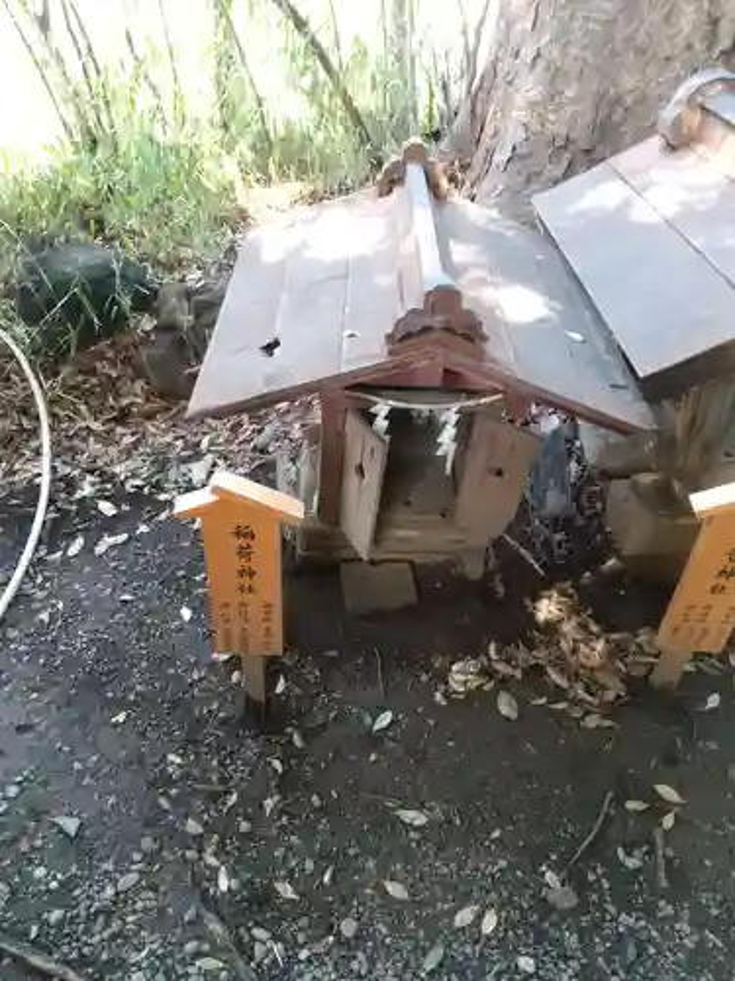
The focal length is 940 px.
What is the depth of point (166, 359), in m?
3.414
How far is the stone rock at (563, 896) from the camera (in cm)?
195.3
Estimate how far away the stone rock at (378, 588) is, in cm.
250.4
